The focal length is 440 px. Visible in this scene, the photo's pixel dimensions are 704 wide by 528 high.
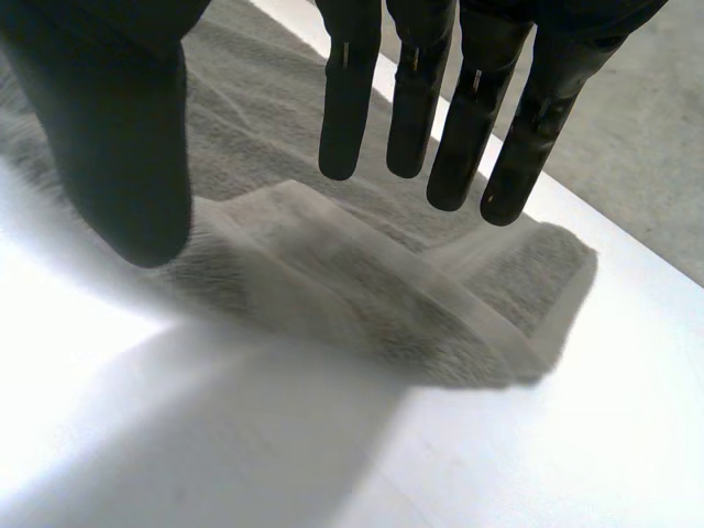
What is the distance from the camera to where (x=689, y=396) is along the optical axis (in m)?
0.387

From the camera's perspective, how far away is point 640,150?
53.4cm

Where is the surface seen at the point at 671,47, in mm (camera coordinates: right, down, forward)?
(368, -242, 488)

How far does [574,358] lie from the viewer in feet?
1.190

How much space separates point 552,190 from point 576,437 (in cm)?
34.8

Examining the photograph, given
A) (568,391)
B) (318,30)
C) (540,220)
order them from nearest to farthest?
(568,391) → (540,220) → (318,30)

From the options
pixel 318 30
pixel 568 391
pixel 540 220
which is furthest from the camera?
pixel 318 30

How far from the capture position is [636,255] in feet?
1.719

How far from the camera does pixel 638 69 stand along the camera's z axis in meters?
0.511

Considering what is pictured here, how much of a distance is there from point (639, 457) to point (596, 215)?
33.6cm

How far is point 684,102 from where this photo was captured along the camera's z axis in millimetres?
497

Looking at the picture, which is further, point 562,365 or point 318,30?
point 318,30

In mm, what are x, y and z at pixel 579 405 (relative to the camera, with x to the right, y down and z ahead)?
(179, 112, 332)

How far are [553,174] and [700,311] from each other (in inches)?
9.38

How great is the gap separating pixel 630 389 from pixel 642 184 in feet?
0.994

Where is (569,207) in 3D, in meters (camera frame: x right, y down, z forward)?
(0.279, -0.067, 0.544)

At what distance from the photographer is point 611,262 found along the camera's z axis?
48.3cm

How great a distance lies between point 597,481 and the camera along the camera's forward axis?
0.962 feet

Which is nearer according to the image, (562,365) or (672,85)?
(562,365)

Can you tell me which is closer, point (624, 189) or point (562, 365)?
point (562, 365)

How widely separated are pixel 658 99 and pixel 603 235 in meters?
0.172

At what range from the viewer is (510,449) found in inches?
11.10

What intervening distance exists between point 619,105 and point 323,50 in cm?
37.6
